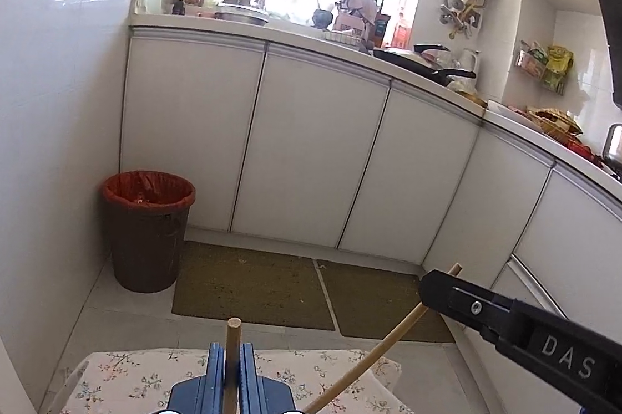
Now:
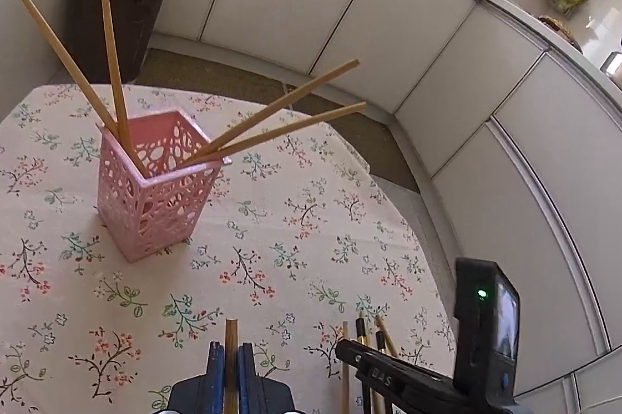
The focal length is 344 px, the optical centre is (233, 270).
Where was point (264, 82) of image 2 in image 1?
[296, 264]
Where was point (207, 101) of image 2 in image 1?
hidden
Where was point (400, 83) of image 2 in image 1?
[423, 234]
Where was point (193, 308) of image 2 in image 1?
out of view
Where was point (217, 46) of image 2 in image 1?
[247, 235]
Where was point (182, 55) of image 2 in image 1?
[215, 246]
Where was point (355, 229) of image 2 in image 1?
out of view
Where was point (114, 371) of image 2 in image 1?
out of view
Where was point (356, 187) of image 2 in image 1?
out of view
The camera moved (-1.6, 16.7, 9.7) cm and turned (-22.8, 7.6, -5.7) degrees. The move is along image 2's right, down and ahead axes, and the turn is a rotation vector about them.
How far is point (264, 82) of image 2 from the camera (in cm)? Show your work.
In image 1: (296, 264)
Lens distortion: too large to triangulate
Estimated depth ≈ 107.8 cm
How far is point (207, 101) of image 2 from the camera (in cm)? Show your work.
In image 1: hidden, so can't triangulate
Estimated depth ≈ 43.1 cm
